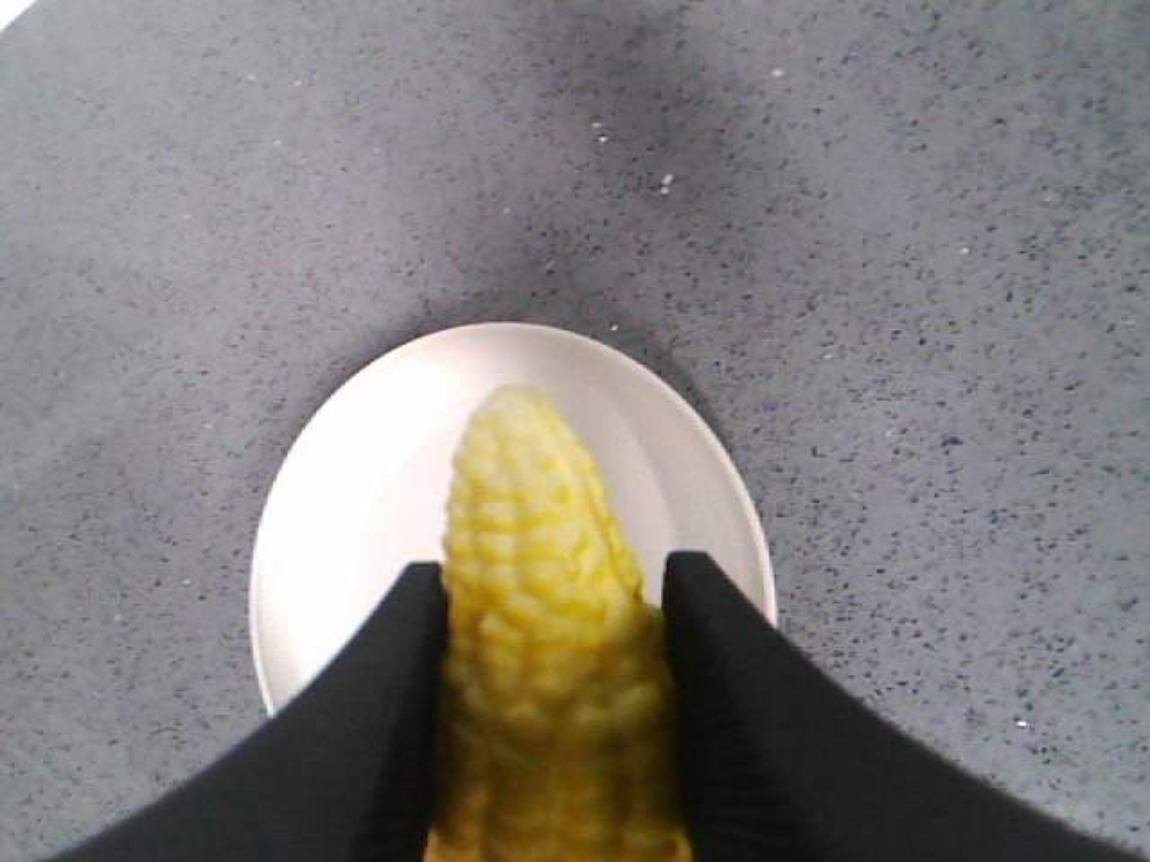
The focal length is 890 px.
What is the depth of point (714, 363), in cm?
32.2
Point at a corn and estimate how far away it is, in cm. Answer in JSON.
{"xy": [557, 719], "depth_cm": 9.0}
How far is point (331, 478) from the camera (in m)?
0.348
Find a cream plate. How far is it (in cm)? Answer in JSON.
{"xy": [356, 498], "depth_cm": 35.0}
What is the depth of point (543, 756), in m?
0.090
